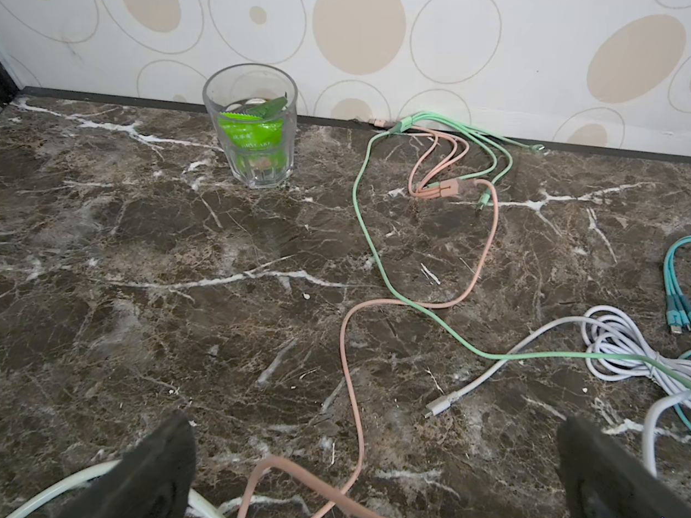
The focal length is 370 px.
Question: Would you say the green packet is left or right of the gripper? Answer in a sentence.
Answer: To grasp the green packet, the jaws have to slide left.

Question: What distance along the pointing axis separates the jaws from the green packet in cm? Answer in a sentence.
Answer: Projected onto the approach axis, the distance from the fingertips to the green packet comes to 27.5 cm.

